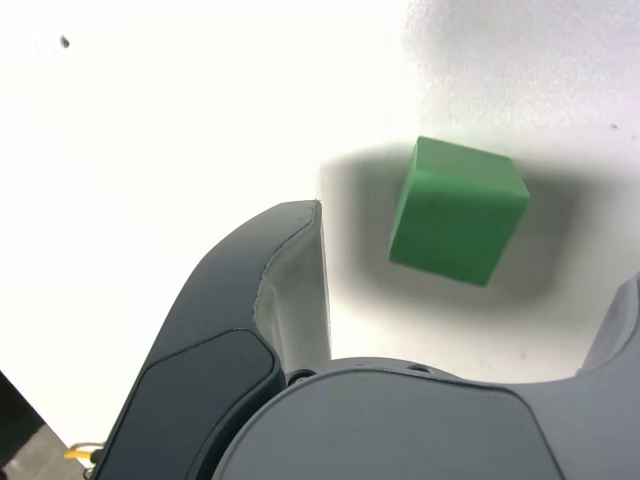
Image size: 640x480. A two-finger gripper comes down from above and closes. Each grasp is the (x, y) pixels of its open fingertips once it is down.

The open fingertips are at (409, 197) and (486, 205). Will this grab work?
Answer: No

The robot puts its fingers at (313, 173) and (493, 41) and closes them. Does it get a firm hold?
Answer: No

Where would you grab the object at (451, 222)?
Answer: [[347, 185], [555, 218]]

